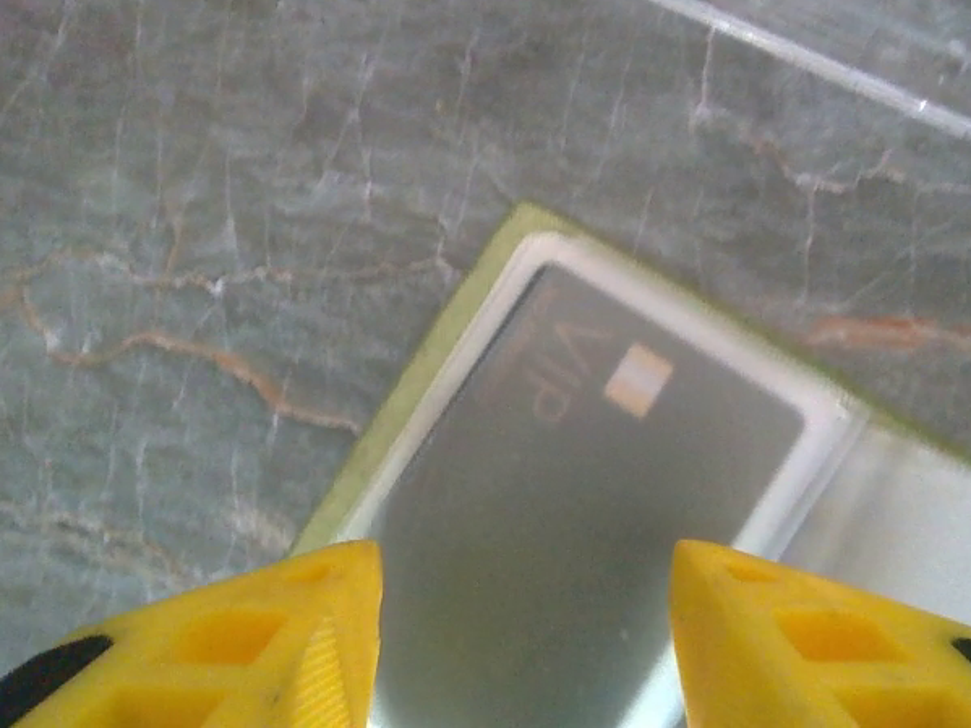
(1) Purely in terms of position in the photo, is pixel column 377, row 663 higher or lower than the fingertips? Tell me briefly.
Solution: In the photo, pixel column 377, row 663 appears lower than the fingertips.
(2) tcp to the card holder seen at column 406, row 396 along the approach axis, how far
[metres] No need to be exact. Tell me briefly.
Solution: The card holder seen at column 406, row 396: 0.04 metres.
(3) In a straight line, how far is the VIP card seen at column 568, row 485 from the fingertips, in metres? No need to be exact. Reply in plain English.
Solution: About 0.02 metres from the VIP card seen at column 568, row 485.
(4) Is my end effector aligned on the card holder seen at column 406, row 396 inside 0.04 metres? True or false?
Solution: true
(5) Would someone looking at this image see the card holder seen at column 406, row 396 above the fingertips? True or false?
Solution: True.
